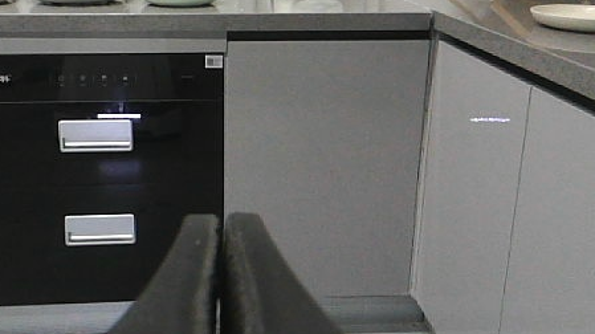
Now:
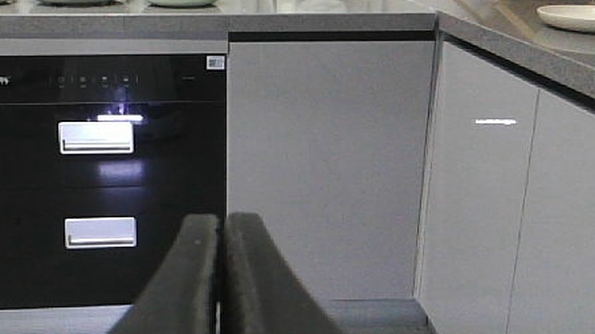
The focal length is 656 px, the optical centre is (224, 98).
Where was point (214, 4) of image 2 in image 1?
[212, 4]
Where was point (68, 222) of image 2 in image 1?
[67, 219]
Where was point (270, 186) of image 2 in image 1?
[268, 183]
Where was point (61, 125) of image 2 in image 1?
[61, 123]
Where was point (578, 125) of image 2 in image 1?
[570, 122]
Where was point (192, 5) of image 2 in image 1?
[191, 5]
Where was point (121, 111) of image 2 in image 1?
[120, 110]
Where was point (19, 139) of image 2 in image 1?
[19, 137]
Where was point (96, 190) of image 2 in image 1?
[95, 188]
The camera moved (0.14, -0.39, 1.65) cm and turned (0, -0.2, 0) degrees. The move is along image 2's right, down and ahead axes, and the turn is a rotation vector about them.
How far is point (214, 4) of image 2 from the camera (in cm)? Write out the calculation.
Match in image 1: (212, 4)
Lens distortion: small
With the camera's turn undone = (212, 4) rotated by (0, 0.2, 0) degrees = (214, 4)
Disparity in x = 214 - 214 = 0 px, too small to triangulate
Estimated depth ≈ 154.6 cm
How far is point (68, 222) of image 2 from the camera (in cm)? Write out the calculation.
Match in image 1: (67, 219)
Lens distortion: small
With the camera's turn undone = (67, 219) rotated by (0, 0.2, 0) degrees = (69, 219)
Disparity in y = 219 - 222 = -3 px, too small to triangulate
Estimated depth ≈ 153.9 cm
